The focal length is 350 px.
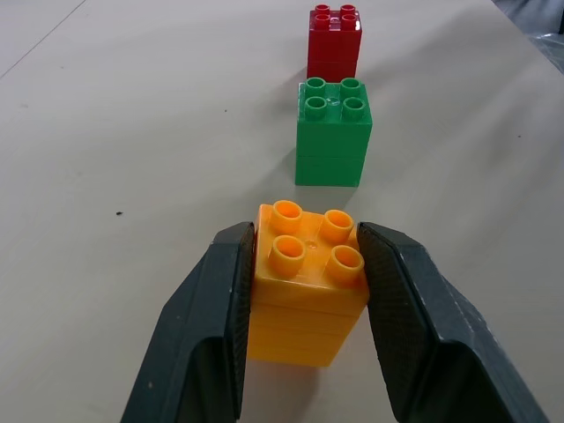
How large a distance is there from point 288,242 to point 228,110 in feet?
0.478

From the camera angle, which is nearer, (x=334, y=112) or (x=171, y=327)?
(x=171, y=327)

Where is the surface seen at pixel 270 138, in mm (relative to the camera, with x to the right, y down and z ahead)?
(-6, -41, 194)

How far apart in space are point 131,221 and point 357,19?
0.570 ft

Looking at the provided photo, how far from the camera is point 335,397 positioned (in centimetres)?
9.7

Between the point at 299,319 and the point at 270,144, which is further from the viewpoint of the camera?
the point at 270,144

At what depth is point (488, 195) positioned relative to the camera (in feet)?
0.521

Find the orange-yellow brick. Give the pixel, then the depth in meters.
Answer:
(306, 287), 0.088 meters

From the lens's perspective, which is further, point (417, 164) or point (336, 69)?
point (336, 69)

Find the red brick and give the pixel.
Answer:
(334, 40)

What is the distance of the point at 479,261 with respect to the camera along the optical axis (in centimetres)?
13.5

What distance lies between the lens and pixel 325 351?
0.348 feet

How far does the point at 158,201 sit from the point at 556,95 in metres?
0.241

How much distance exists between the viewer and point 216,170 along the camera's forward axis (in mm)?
179

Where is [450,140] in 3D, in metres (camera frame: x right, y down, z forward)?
(0.091, -0.039, 0.186)

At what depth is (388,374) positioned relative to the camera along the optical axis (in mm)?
79

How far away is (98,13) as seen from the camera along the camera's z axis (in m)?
0.323

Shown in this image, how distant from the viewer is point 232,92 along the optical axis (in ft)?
0.741

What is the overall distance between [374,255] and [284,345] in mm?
41
